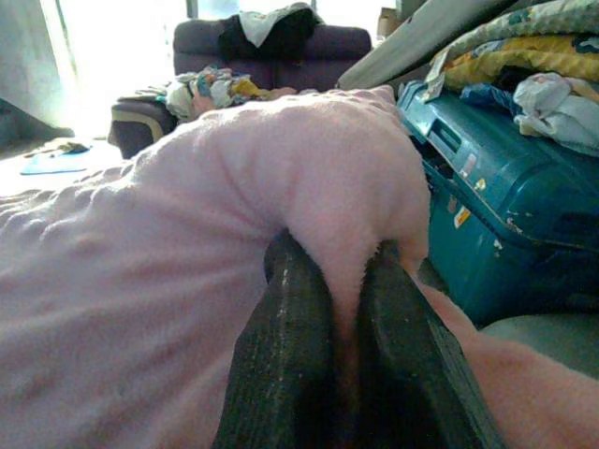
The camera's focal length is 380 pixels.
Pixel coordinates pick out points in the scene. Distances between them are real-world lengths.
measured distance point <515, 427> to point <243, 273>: 7 centimetres
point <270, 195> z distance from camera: 9 centimetres
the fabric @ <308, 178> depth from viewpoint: 8 centimetres
